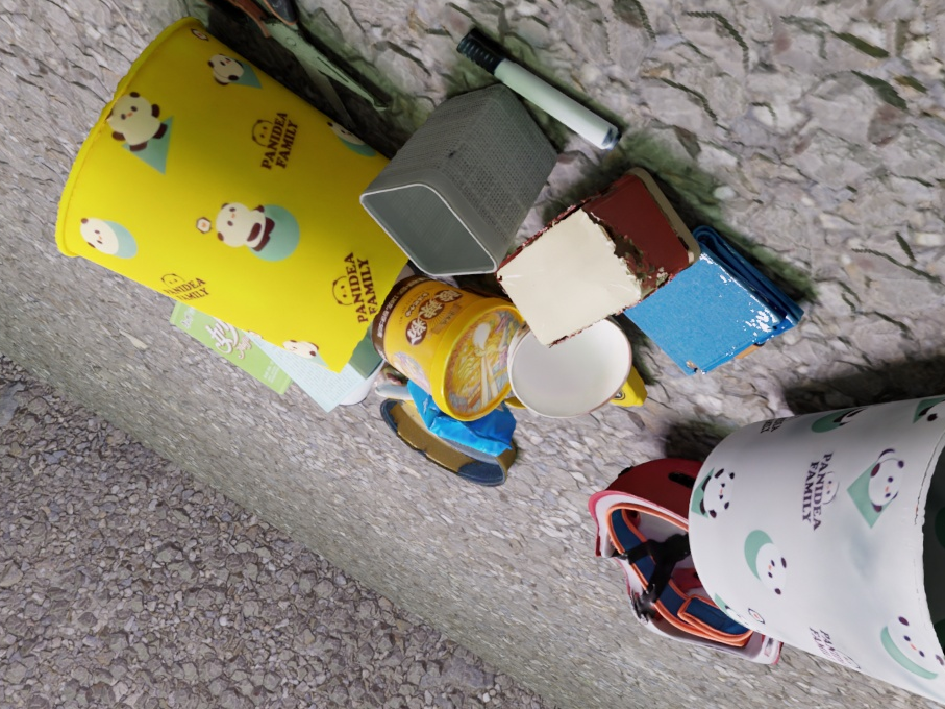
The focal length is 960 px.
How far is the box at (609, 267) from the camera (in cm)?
73.9
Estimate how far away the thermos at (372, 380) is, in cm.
103.9
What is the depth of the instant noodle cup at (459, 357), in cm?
91.3
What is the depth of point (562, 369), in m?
0.853
